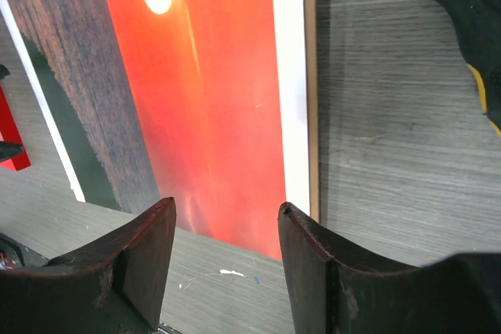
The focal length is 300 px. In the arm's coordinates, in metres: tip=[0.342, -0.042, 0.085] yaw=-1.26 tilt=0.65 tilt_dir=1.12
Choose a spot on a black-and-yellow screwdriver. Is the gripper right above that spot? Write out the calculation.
Black-and-yellow screwdriver: at (490, 22)
Spot straight below the gripper: (277, 157)
Offset right in the image ~ 0.091 m
Offset up in the image ~ 0.083 m
Image right, in the arm's axes = (cos(yaw), sin(yaw)) = (cos(-1.26), sin(-1.26)) = (0.306, -0.952)
Image up, in the arm's axes = (-sin(yaw), cos(yaw)) = (0.952, 0.306)
Move = offset right * image right + offset up * image up = 0.091 * (0.306, -0.952) + 0.083 * (0.952, 0.306) = (0.107, -0.061) m
Target = tip + move = (0.342, -0.042) + (0.107, -0.061) = (0.449, -0.103) m
Distance to move = sqrt(0.107**2 + (-0.061)**2) = 0.123 m
Lined up (within 0.02 m)? 0.123 >= 0.02, so no
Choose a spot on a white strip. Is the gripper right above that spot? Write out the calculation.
White strip: at (293, 37)
Spot straight below the gripper: (277, 157)
Offset right in the image ~ 0.006 m
Offset up in the image ~ 0.076 m
Image right, in the arm's axes = (cos(yaw), sin(yaw)) = (cos(-1.26), sin(-1.26)) = (0.306, -0.952)
Image up, in the arm's axes = (-sin(yaw), cos(yaw)) = (0.952, 0.306)
Move = offset right * image right + offset up * image up = 0.006 * (0.306, -0.952) + 0.076 * (0.952, 0.306) = (0.074, 0.018) m
Target = tip + move = (0.342, -0.042) + (0.074, 0.018) = (0.416, -0.024) m
Distance to move = sqrt(0.074**2 + 0.018**2) = 0.076 m
Lined up (within 0.02 m)? 0.076 >= 0.02, so no
